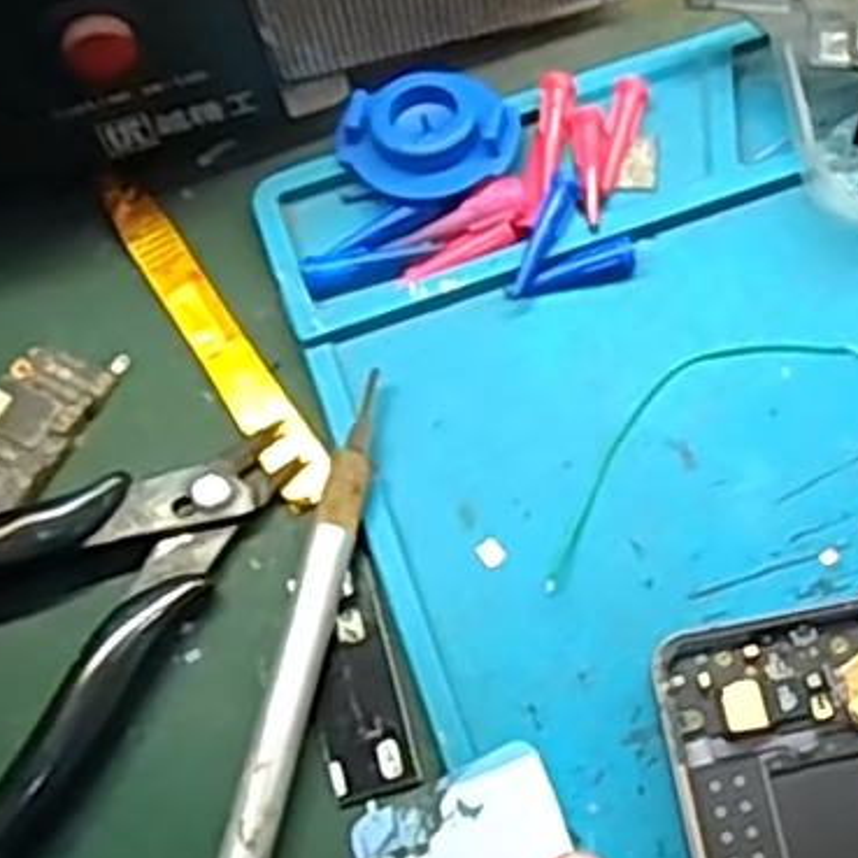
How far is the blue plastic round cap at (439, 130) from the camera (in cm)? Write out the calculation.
Edge pixels: (335, 137), (521, 137)
Physical size ≈ 3.9 cm
Apparent size = 521 - 335 = 186 px
Focal length ≈ 1310 px
Distance from the camera = focal length × physical size / apparent size = 1310 × 3.9 / 186 = 27.5 cm
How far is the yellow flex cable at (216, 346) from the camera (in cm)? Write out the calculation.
Edge pixels: (107, 186), (318, 502)
Physical size ≈ 7.8 cm
Apparent size = √((318 - 107)² + (502 - 186)²) = 380 px
Distance from the camera = focal length × physical size / apparent size = 1310 × 7.8 / 380 = 26.9 cm
